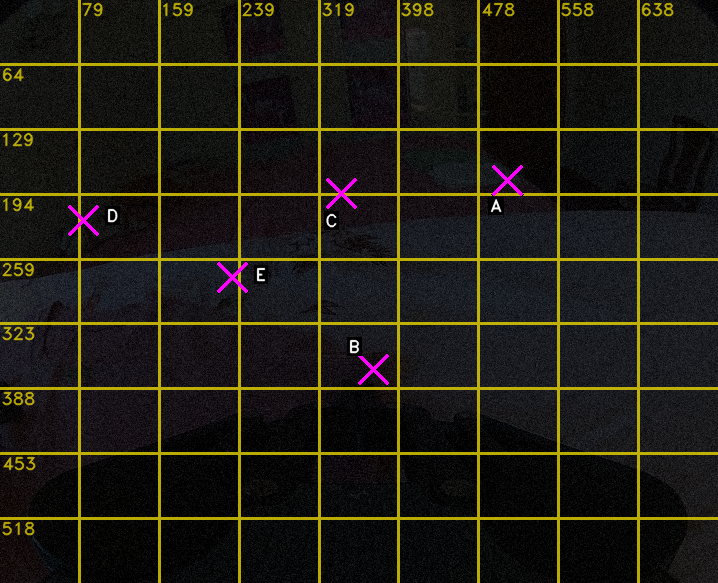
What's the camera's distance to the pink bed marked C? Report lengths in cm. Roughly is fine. 101 cm
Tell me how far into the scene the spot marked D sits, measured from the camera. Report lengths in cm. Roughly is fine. 101 cm
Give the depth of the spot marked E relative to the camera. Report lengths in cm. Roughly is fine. 25 cm
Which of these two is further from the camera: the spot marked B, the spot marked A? the spot marked A
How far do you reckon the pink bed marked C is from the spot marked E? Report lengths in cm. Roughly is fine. 84 cm
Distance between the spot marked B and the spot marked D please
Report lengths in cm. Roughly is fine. 150 cm
